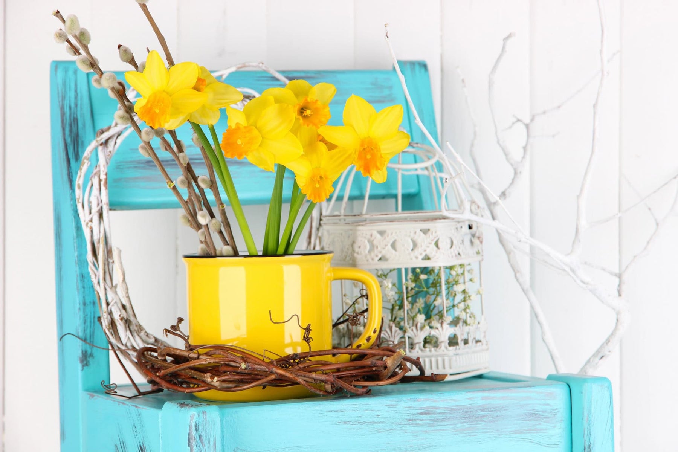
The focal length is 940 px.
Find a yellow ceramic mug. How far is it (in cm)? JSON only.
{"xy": [277, 292], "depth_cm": 58.5}
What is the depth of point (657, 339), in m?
0.82
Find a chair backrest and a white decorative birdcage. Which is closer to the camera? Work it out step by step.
Chair backrest: at (154, 194), depth ~ 72.2 cm
White decorative birdcage: at (413, 261), depth ~ 65.6 cm
Depths: 65.6 < 72.2
Closer: white decorative birdcage
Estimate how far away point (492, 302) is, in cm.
84.4
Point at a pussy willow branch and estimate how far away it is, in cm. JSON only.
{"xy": [135, 126], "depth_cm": 58.8}
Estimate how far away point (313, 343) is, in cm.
60.2
